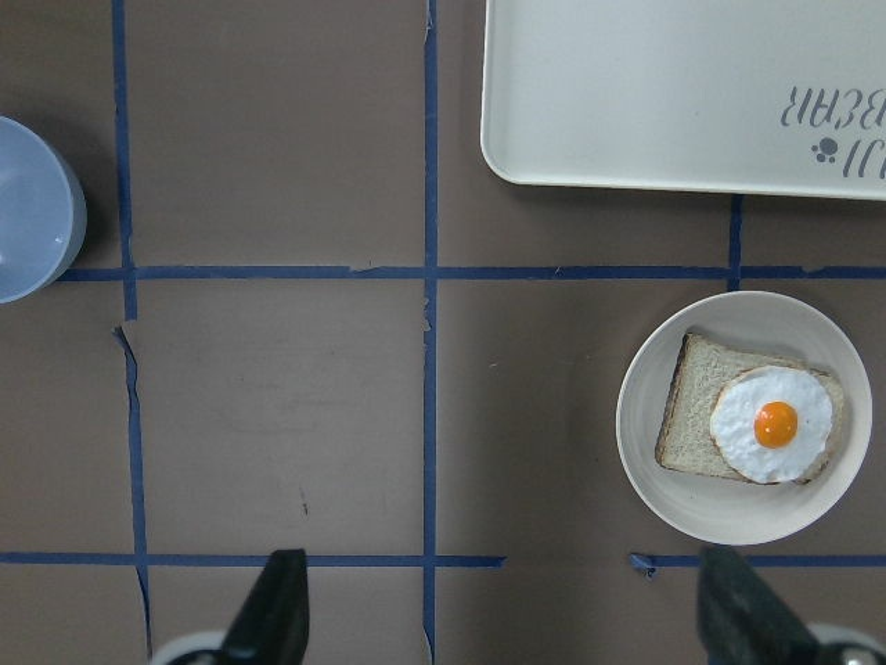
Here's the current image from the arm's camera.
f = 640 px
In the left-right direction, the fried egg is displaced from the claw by 0.237 meters right.
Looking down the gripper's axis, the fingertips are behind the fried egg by 0.327 meters.
